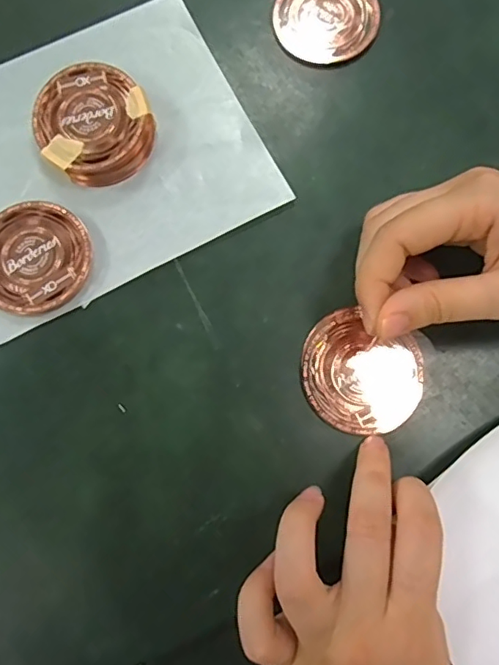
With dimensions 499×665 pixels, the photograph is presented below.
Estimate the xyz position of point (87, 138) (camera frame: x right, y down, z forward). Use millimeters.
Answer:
(-86, -103, 279)

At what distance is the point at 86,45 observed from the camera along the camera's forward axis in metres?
0.308

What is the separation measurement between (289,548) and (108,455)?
10.5 centimetres

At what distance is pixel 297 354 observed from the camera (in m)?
0.275

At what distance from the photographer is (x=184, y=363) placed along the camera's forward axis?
273mm

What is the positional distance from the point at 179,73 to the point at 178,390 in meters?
0.184

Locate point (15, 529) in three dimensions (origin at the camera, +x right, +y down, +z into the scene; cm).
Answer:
(-11.5, 9.7, 25.8)

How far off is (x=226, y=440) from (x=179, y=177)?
0.146m

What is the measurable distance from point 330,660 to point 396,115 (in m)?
0.276

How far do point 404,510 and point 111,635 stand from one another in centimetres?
15.0

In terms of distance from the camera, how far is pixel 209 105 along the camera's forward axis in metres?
0.303

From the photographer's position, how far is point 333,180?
0.296m

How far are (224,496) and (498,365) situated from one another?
0.156m

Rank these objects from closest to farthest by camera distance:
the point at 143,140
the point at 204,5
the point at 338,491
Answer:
the point at 338,491 → the point at 143,140 → the point at 204,5

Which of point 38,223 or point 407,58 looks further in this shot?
point 407,58

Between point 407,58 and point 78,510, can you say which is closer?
point 78,510

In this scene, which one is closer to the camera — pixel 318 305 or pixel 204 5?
pixel 318 305

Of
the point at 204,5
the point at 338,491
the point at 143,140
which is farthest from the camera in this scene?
the point at 204,5

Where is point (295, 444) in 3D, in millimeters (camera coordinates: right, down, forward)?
(23, 56, 265)

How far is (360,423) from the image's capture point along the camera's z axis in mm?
265

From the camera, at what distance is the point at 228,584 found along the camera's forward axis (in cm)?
25.0

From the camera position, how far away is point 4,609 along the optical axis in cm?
25.3

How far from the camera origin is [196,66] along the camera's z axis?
0.309 meters
